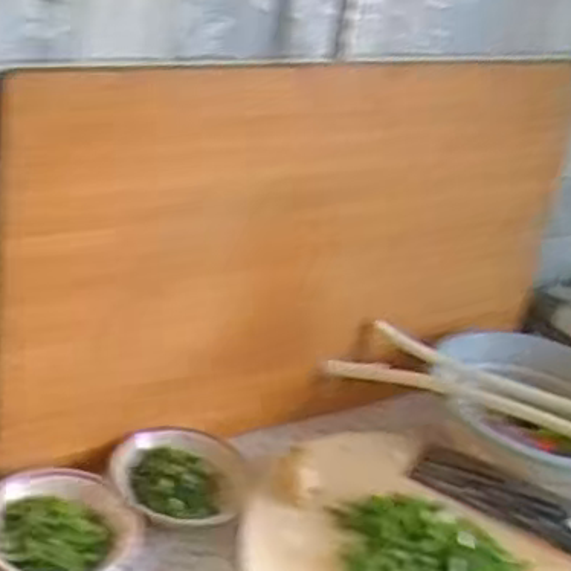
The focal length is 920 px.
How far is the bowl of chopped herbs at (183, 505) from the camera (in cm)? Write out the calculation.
Endpoints: (106, 471), (240, 471)
Actual size ≈ 15.7 cm
Apparent size = 240 − 106 = 134 px
Depth = focal length × actual size / apparent size = 920 × 15.7 / 134 = 107.8 cm
